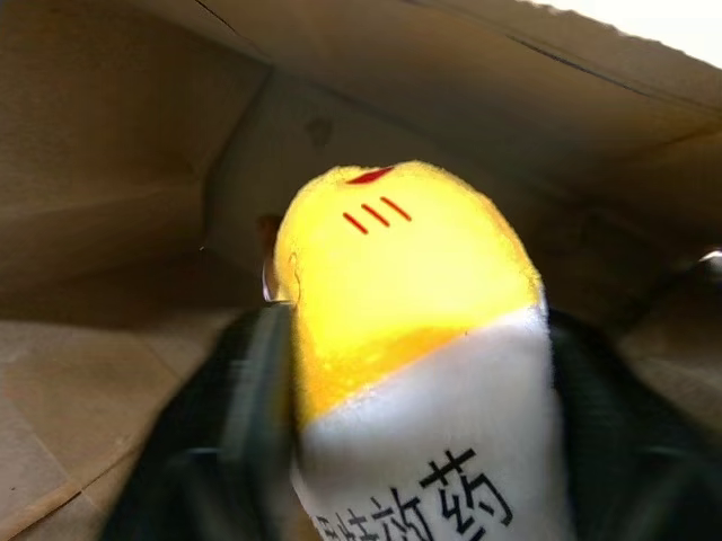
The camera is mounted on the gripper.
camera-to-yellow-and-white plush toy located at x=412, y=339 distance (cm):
7
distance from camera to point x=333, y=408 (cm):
7
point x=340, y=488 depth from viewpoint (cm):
8
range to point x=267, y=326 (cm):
8
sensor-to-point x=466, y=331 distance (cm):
7
